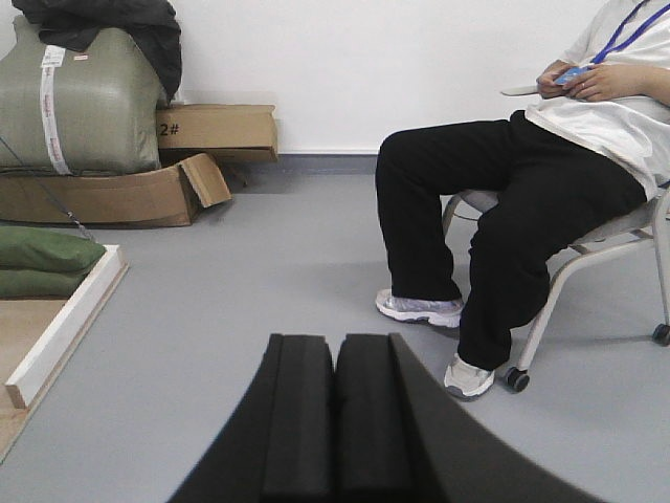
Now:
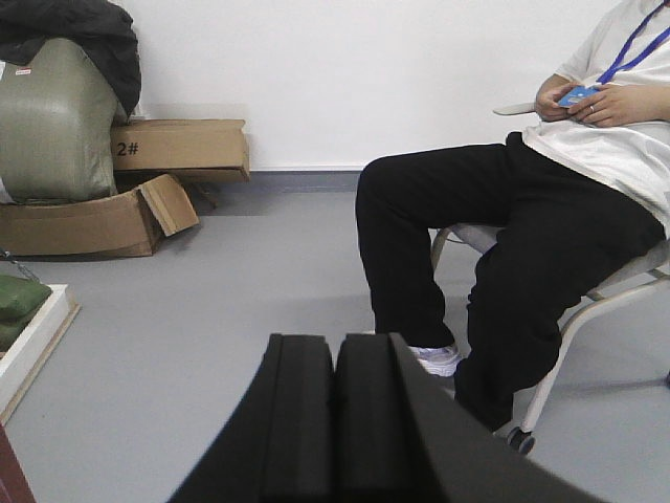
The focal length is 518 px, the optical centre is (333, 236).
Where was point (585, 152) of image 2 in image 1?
[577, 123]
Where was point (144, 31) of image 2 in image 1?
[186, 23]
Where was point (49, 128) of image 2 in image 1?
[103, 107]
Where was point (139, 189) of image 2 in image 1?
[181, 164]
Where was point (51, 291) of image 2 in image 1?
[106, 250]
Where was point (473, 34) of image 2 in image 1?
[488, 26]
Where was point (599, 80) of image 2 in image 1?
[592, 61]
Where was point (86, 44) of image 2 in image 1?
[135, 33]
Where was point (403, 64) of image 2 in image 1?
[422, 54]
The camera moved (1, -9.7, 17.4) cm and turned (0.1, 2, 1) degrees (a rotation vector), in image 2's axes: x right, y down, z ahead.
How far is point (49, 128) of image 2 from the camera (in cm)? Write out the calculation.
Same point in image 1: (103, 107)
Lens distortion: small
With the camera's turn undone = (103, 107) rotated by (-0.1, -2, -1) degrees = (79, 110)
Shift in x = 79 - 49 = 30 px
Pixels from centre = 79 - 333 = -254 px
Depth = (focal length * move right - pixels from centre * move ahead) / shift = (518 * 1 - (-254) * 17.4) / 30 = (518 - (-4419.6)) / 30 = 4937.6 / 30 = 164.6 cm
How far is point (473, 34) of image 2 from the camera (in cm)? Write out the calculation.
Same point in image 1: (488, 26)
Lens distortion: small
With the camera's turn undone = (488, 26) rotated by (-0.1, -2, -1) degrees = (465, 27)
Shift in x = 465 - 473 = -8 px, too small to triangulate
Estimated depth: about 202.0 cm
